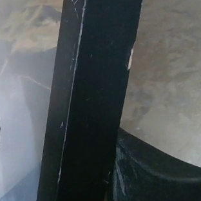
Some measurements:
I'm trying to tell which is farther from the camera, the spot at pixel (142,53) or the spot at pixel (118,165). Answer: The spot at pixel (142,53), by depth.
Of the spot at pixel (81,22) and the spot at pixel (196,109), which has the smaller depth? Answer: The spot at pixel (81,22) sits closer.
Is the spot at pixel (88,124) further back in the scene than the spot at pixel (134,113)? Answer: no
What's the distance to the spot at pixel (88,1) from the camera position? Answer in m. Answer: The camera is 0.089 meters from the spot at pixel (88,1).
